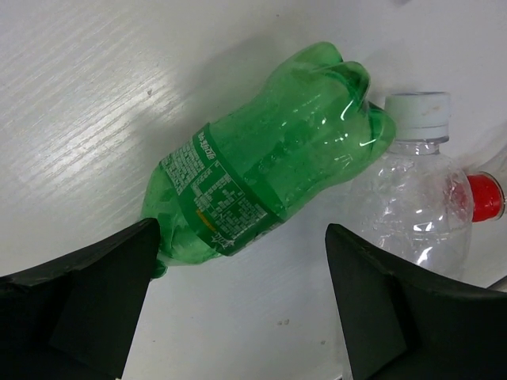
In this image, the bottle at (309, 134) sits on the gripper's right.
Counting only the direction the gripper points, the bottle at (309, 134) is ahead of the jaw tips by 0.015 metres.
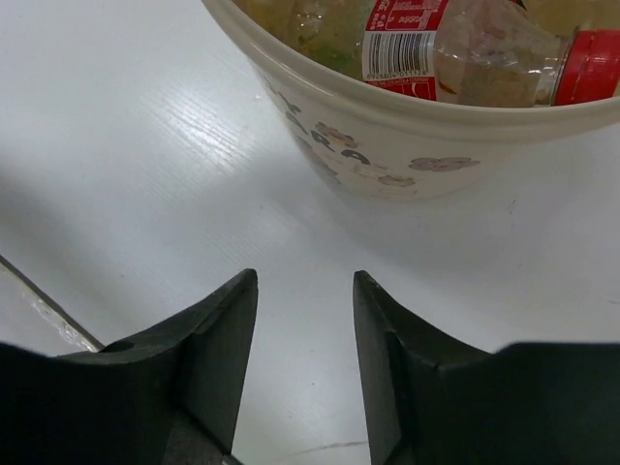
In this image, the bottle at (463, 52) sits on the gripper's right.
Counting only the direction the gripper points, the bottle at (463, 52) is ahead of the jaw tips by 0.067 metres.
